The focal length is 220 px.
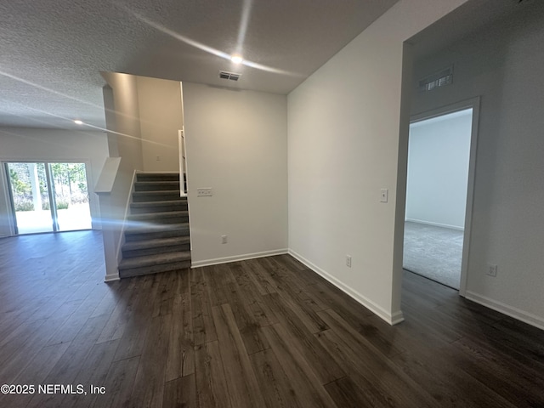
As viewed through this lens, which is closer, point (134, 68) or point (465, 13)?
point (465, 13)

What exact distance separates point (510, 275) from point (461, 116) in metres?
4.98

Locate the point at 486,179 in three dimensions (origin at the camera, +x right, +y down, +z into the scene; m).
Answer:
(2.15, -0.24, 2.21)

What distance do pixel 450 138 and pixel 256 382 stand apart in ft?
22.6

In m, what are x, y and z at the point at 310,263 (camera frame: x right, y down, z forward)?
(0.58, 0.89, 3.31)

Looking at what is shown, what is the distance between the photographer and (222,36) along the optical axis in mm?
2100

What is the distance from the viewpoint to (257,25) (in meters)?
1.95

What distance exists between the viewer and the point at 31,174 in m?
5.78

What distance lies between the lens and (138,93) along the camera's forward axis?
4.96 m

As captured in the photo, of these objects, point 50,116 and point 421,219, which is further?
point 421,219

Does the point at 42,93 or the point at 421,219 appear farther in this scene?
the point at 421,219

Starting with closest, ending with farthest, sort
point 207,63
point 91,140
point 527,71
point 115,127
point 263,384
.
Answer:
point 263,384
point 527,71
point 207,63
point 115,127
point 91,140

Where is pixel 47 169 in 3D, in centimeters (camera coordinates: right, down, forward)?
(-598, -92, 587)

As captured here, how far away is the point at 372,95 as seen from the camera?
2076 millimetres

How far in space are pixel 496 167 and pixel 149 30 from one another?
3511 mm

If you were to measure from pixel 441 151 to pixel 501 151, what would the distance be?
14.7ft

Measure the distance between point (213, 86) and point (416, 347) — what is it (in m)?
3.79

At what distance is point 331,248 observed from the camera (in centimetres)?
282

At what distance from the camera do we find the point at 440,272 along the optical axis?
300 cm

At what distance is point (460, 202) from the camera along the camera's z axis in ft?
18.0

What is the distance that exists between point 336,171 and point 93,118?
558 centimetres

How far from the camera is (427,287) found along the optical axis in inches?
104

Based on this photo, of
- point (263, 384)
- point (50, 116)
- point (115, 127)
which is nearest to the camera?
point (263, 384)
